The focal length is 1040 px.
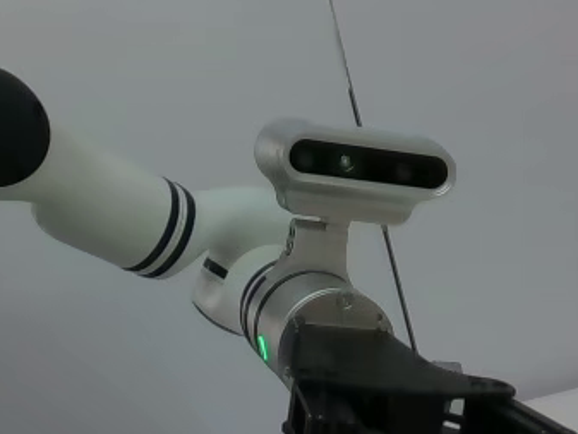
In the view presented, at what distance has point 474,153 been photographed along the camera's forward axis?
896 millimetres

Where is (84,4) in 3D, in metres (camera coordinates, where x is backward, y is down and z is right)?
(-0.866, -0.179, -0.171)

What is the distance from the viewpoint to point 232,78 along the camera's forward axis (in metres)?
0.879

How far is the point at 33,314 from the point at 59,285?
1.31 inches

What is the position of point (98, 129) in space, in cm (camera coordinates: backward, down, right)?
(-87.6, -7.4, -16.2)

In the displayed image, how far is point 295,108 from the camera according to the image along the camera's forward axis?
2.900ft

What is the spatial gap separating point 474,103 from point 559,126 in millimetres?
75

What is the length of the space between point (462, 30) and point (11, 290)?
44.1 centimetres

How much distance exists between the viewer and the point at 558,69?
88.9cm

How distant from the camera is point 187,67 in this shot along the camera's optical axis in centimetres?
87.6

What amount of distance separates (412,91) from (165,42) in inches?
8.42

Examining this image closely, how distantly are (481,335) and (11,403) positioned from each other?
1.343 ft

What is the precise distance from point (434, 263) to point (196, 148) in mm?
229

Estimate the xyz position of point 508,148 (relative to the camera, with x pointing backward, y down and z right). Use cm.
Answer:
(-89.6, -5.9, 18.7)

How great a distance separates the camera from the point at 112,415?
890 mm

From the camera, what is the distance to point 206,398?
0.894 metres

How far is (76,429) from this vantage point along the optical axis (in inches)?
35.00

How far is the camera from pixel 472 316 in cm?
91.1
